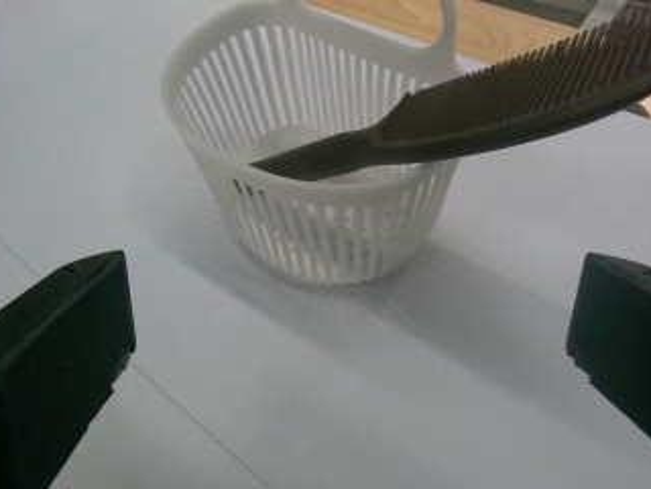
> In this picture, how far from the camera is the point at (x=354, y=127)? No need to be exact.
The z-distance from the camera to the point at (x=354, y=127) is 25 cm.
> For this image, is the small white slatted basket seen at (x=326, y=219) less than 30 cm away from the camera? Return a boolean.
true
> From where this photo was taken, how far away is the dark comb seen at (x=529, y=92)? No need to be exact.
The camera depth at the dark comb seen at (x=529, y=92) is 14 cm.
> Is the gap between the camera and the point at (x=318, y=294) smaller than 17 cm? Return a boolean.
false
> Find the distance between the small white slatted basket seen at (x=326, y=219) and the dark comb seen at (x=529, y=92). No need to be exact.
The estimated distance from the dark comb seen at (x=529, y=92) to the small white slatted basket seen at (x=326, y=219) is 8 cm.
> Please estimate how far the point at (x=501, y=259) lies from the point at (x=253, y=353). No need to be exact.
The point at (x=501, y=259) and the point at (x=253, y=353) sit about 14 cm from each other.
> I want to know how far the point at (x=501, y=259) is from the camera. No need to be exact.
Measured from the camera, the point at (x=501, y=259) is 24 cm away.
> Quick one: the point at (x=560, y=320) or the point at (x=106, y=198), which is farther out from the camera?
Of the point at (x=106, y=198) and the point at (x=560, y=320), the one farther from the camera is the point at (x=106, y=198).
